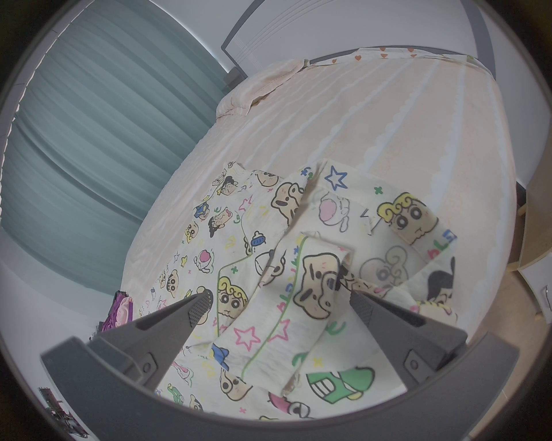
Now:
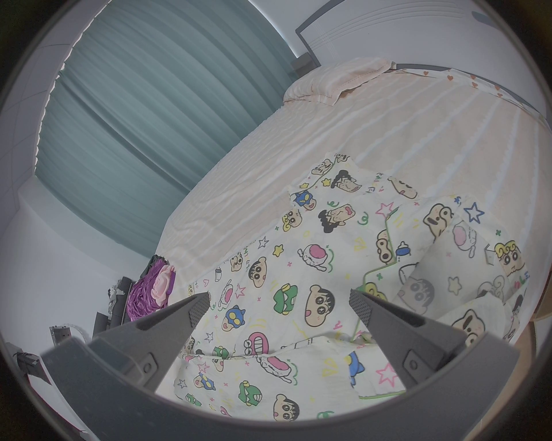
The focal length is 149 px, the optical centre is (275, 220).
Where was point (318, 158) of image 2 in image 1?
[220, 169]
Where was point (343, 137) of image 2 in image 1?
[241, 144]
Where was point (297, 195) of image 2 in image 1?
[197, 208]
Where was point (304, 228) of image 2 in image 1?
[199, 237]
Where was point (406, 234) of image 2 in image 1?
[258, 223]
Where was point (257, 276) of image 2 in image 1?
[173, 288]
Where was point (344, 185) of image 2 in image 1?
[227, 189]
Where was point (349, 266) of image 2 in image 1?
[221, 264]
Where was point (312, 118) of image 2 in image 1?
[228, 131]
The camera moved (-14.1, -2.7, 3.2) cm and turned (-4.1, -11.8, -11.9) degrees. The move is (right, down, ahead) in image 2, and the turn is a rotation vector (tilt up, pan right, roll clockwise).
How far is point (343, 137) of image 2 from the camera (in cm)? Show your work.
In image 1: (241, 144)
Lens distortion: too large to triangulate
Depth ~ 32.8 cm
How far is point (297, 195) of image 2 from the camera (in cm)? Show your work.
In image 1: (197, 208)
Lens distortion: too large to triangulate
Depth ~ 30.6 cm
